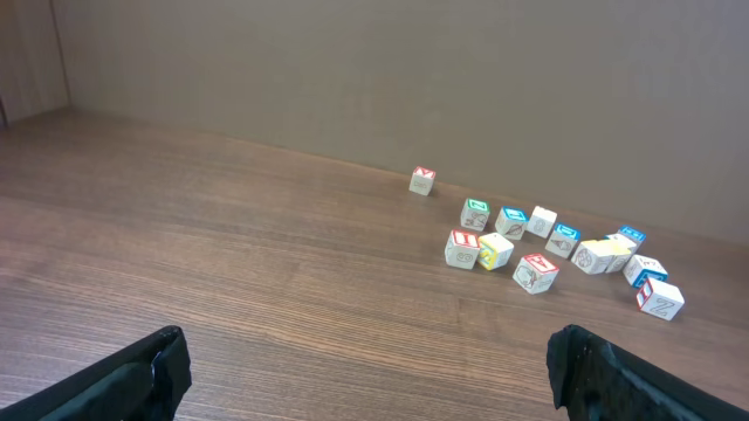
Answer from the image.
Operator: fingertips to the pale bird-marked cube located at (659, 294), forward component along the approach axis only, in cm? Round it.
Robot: Estimated 26 centimeters.
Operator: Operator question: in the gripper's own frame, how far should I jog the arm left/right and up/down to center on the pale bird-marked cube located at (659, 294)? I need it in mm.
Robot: The gripper should go 308 millimeters right and 188 millimeters down.
